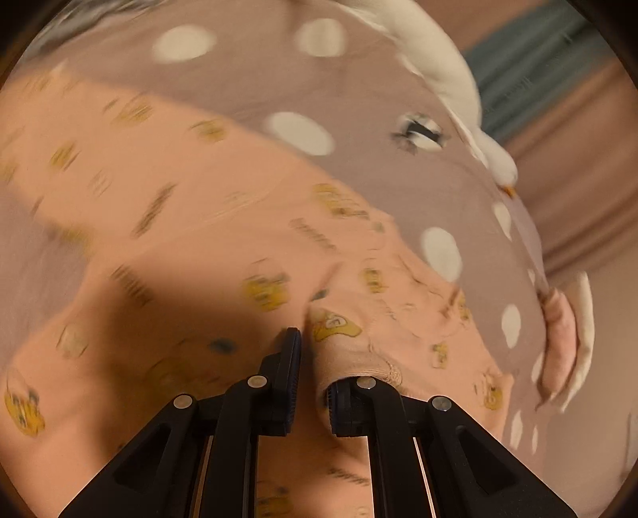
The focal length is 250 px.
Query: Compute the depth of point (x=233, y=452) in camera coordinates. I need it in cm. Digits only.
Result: 4.9
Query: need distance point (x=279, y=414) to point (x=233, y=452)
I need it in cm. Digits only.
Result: 2.3
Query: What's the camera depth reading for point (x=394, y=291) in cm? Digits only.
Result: 16.3
